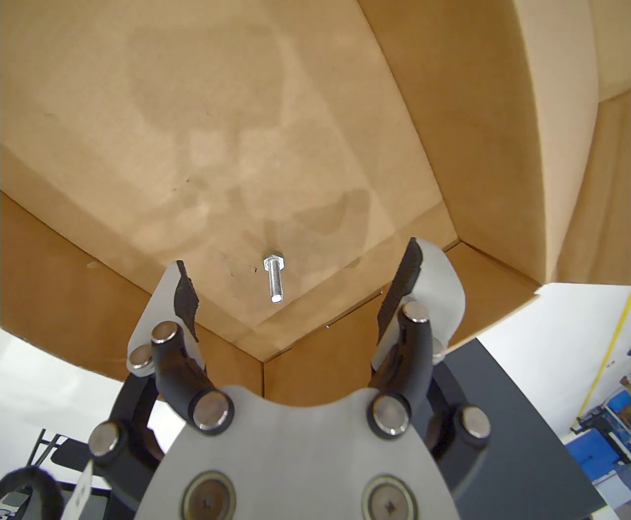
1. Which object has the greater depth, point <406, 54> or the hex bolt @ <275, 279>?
the hex bolt @ <275, 279>
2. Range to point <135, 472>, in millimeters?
approximately 57 millimeters
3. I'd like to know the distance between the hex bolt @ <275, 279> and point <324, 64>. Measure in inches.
approximately 5 inches
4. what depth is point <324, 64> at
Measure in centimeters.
approximately 11 centimeters
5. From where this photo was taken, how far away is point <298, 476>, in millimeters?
approximately 49 millimeters
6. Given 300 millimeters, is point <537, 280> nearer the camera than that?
yes
